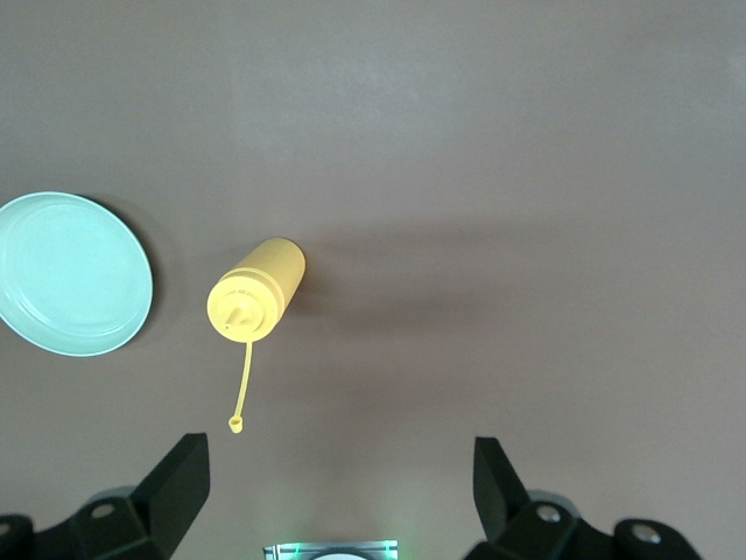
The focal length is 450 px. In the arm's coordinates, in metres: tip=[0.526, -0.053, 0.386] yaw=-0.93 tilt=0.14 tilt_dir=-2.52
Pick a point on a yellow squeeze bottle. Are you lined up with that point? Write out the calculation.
Yellow squeeze bottle: at (247, 302)
Going straight down, the gripper lands at: (364, 250)
Error right in the picture ~ -0.095 m
Error up in the picture ~ -0.012 m
Picture right, in the arm's axes = (cos(yaw), sin(yaw)) = (cos(-0.93), sin(-0.93)) = (0.598, -0.802)
Picture up, in the arm's axes = (-sin(yaw), cos(yaw)) = (0.802, 0.598)
Move = error right * picture right + error up * picture up = -0.095 * (0.598, -0.802) + (-0.012) * (0.802, 0.598) = (-0.066, 0.069) m
New position = tip + move = (0.526, -0.053) + (-0.066, 0.069) = (0.460, 0.016) m
Distance to move = sqrt((-0.066)**2 + 0.069**2) = 0.095 m
Lined up (within 0.02 m)? 0.095 >= 0.02, so no
